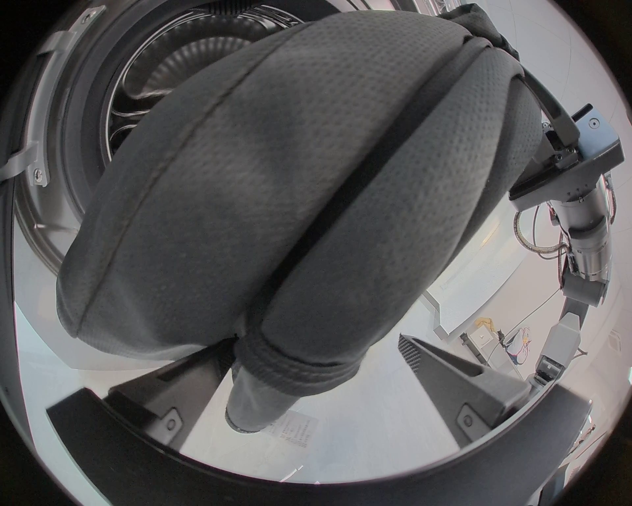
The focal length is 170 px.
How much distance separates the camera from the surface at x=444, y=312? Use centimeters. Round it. Its depth is about 161cm.
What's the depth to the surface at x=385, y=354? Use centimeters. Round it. Roughly 78cm from the viewpoint.
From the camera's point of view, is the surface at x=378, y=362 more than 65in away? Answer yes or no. No.
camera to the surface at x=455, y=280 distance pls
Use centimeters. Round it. The depth is 196cm.
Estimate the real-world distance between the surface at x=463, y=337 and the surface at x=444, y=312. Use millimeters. Around 758mm.
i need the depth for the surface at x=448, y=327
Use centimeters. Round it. Around 130cm.
